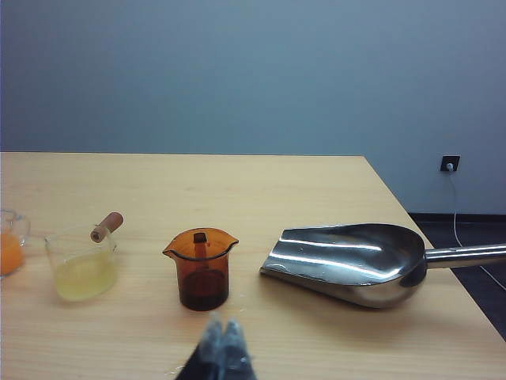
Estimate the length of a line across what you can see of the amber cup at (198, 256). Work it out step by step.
Physical size ≈ 7.9 cm
Edge pixels: (189, 309), (204, 228)
Apparent size = √((204 - 189)² + (309 - 228)²) = 82 px
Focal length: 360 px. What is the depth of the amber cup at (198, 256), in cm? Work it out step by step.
Distance = focal length × physical size / apparent size = 360 × 7.9 / 82 = 34.7 cm
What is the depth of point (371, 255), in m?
0.384
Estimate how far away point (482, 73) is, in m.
1.754
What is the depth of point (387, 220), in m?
0.516
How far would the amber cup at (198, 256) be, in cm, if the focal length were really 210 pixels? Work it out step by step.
Distance = focal length × physical size / apparent size = 210 × 7.9 / 82 = 20.2 cm
